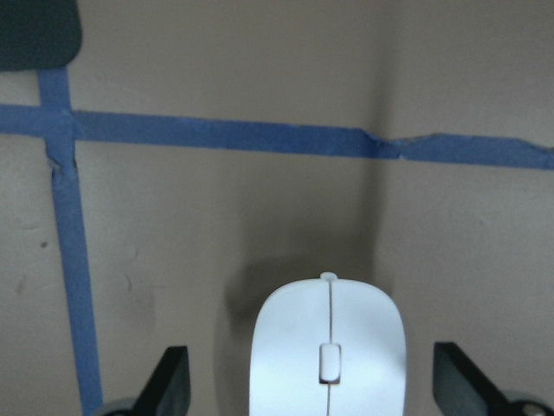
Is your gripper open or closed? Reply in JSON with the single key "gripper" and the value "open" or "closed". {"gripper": "open"}
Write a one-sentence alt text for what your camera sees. A white computer mouse sits between dark gripper fingers on a plain surface marked with strips of blue tape.
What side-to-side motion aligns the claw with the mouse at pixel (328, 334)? right 0.005 metres
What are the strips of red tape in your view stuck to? The tape is blue, not red; it's on a greyish-beige surface.
